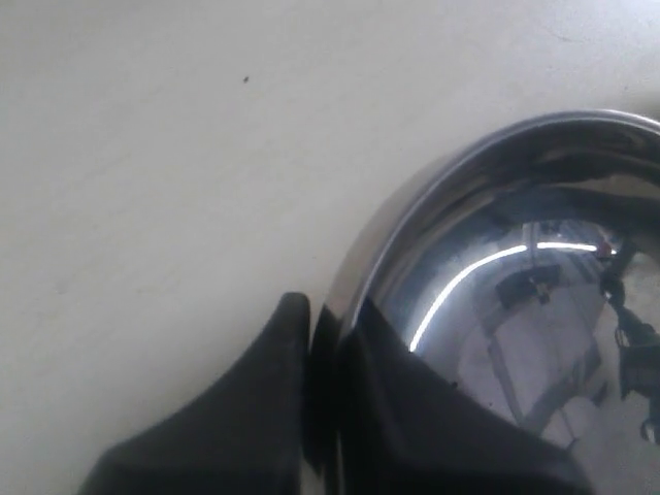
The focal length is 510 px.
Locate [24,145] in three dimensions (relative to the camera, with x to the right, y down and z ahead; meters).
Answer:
(-0.094, -0.024, 0.158)

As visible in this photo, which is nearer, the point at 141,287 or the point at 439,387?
the point at 439,387

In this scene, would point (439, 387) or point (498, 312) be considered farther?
point (498, 312)

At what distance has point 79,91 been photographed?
0.165 meters

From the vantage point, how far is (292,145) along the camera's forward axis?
182 mm

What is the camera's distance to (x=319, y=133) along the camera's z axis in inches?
7.31

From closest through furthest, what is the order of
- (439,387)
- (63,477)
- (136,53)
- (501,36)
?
(439,387)
(63,477)
(136,53)
(501,36)

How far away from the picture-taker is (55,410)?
150mm

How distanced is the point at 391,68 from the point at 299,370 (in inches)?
5.70

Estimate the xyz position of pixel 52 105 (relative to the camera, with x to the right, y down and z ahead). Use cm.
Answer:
(-8.7, -3.8, 16.2)

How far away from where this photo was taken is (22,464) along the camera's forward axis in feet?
0.477

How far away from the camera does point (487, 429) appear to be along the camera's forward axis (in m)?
0.068

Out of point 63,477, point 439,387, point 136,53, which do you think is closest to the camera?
point 439,387

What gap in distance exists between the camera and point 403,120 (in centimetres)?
19.7

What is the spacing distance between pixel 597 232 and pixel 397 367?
0.110 meters

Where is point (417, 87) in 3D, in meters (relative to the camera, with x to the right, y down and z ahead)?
(0.035, -0.054, 0.200)

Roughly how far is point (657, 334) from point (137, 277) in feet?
0.544

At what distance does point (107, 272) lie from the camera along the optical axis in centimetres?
15.9

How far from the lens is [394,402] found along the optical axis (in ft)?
0.245

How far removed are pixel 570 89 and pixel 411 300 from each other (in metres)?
0.137

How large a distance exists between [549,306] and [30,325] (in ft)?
0.508

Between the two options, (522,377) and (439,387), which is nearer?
(439,387)

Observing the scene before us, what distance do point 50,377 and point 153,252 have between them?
0.152ft
